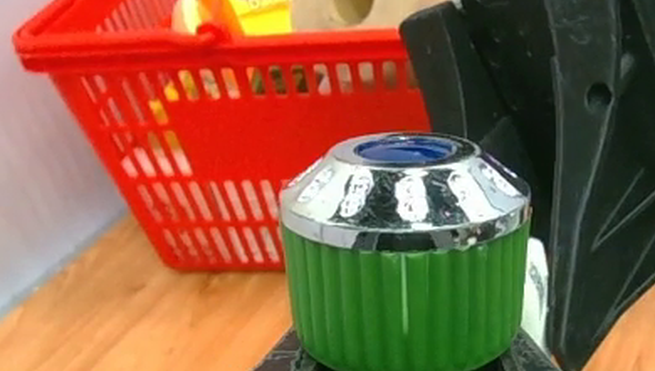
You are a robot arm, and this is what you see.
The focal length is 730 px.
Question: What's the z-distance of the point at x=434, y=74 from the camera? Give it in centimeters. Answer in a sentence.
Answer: The point at x=434, y=74 sits 25.1 cm from the camera.

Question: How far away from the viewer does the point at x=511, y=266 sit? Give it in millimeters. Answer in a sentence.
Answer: The camera sees the point at x=511, y=266 at a depth of 111 mm.

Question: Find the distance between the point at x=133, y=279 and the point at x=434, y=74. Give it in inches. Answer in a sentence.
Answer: The point at x=133, y=279 and the point at x=434, y=74 sit about 19.6 in from each other.

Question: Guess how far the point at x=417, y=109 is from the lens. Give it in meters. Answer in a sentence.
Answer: The point at x=417, y=109 has a depth from the camera of 0.509 m.

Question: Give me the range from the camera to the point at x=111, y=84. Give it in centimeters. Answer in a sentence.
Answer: The point at x=111, y=84 lies at roughly 54.0 cm from the camera.

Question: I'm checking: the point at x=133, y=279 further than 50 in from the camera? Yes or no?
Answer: No

